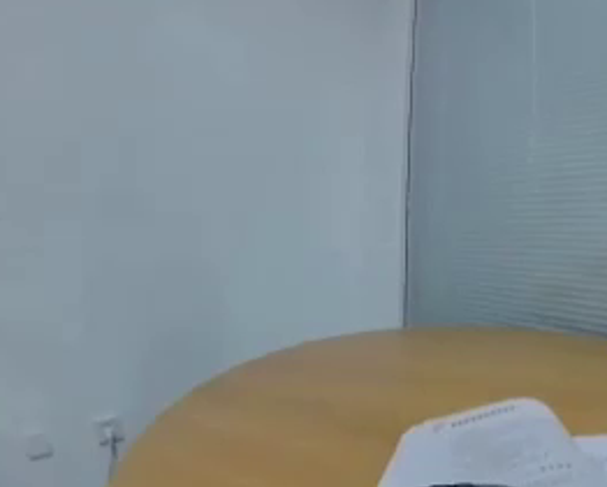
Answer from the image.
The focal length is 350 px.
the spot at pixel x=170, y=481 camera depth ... 0.30 meters.
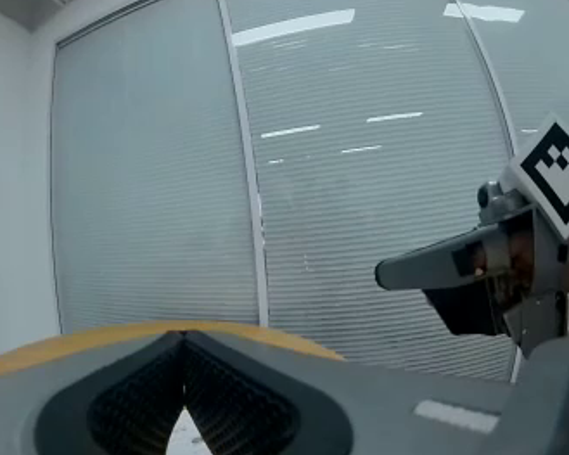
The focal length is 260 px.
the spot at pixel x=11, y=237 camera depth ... 0.84 meters.
